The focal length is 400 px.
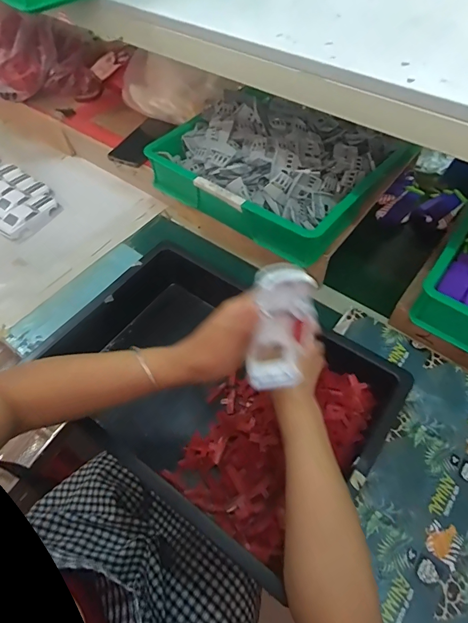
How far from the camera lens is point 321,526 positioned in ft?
1.212

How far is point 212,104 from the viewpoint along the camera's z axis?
2.478 ft

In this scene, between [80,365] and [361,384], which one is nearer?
[80,365]

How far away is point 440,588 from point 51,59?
4.126 feet

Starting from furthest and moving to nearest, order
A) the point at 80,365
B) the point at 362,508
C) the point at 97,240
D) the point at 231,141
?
the point at 97,240, the point at 231,141, the point at 362,508, the point at 80,365

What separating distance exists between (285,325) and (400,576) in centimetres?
34.4

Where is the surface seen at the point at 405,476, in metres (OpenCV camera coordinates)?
(0.236, 0.227, 0.545)

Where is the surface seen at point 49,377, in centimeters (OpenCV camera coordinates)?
(-20.5, 7.3, 44.0)

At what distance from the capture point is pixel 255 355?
0.428 meters

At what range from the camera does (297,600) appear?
0.357 metres

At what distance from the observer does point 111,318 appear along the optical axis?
62.7 centimetres

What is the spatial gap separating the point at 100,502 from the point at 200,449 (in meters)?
0.198

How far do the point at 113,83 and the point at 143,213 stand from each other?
392 millimetres

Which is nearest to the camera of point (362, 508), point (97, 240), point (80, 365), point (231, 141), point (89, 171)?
point (80, 365)

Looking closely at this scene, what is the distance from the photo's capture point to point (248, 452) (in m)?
0.537

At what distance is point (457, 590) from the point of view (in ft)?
1.521

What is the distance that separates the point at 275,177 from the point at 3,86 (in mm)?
712

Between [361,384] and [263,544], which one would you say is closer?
[263,544]

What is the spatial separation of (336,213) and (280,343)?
31.0 centimetres

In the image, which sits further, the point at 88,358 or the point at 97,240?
the point at 97,240

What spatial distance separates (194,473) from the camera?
0.533m

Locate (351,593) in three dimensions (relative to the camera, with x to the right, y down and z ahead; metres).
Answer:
(0.096, 0.232, 0.325)

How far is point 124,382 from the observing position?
44.4cm
